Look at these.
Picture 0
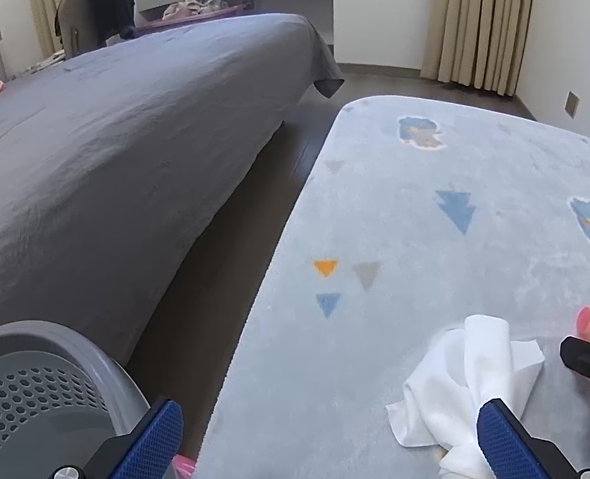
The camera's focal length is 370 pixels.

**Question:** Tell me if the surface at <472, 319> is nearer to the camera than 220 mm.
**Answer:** yes

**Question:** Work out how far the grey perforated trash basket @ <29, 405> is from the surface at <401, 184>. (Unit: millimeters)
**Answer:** ~370 mm

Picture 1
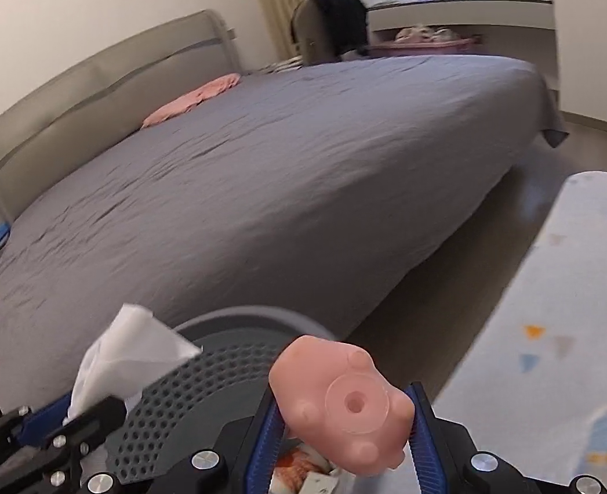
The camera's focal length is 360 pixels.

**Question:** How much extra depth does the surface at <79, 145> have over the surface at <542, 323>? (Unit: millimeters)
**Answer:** ~1621 mm

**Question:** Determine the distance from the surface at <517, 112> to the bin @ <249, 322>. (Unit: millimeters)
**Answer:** ~987 mm

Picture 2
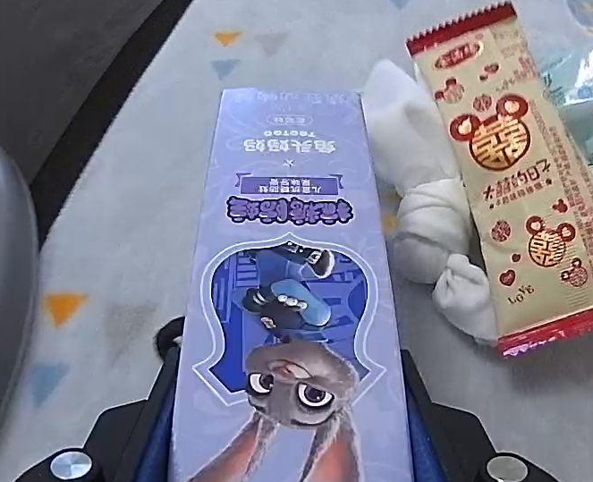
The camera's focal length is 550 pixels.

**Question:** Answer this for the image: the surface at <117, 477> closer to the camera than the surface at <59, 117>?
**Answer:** yes

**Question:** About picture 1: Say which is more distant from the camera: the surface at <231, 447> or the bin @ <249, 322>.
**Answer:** the bin @ <249, 322>

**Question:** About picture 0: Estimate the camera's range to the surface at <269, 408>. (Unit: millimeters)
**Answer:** ~165 mm

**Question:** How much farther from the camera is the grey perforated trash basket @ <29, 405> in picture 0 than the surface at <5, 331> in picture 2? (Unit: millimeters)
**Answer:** 58 mm

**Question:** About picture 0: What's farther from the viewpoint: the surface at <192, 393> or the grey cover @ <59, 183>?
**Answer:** the surface at <192, 393>

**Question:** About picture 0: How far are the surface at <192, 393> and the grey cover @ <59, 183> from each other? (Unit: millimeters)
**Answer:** ~469 mm

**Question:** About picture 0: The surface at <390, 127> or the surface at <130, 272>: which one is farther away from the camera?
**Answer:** the surface at <130, 272>

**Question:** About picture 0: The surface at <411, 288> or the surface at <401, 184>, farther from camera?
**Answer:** the surface at <401, 184>

